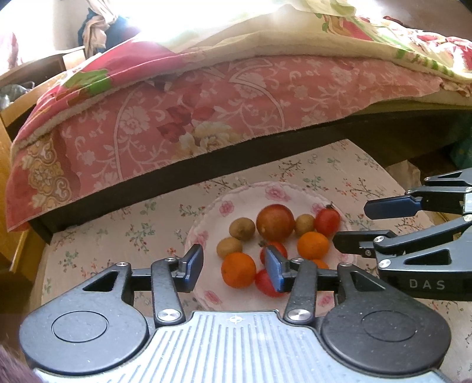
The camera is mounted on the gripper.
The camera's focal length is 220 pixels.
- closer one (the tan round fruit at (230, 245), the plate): tan round fruit
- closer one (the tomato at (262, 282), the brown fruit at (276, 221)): tomato
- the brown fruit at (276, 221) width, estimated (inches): 1.7
